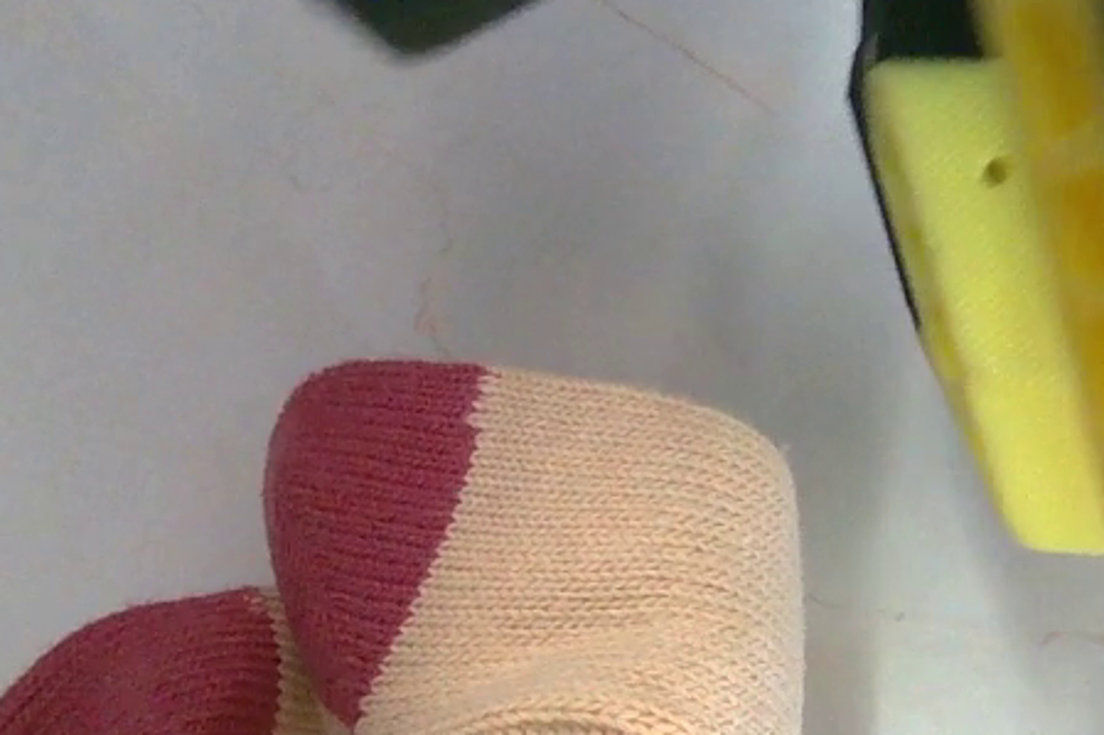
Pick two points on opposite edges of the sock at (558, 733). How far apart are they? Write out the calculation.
Physical size ~ 4.7 cm
Edge pixels: (350, 733), (797, 733)
Apparent size = 797 - 350 = 447 px
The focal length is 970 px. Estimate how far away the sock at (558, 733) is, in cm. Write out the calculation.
Depth = focal length * physical size / apparent size = 970 * 4.7 / 447 = 10.2 cm
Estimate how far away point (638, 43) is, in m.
0.229
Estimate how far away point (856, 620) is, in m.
0.154
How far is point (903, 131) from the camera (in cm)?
11.3
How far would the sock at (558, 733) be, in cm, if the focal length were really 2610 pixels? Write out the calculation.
Depth = focal length * physical size / apparent size = 2610 * 4.7 / 447 = 27.4 cm
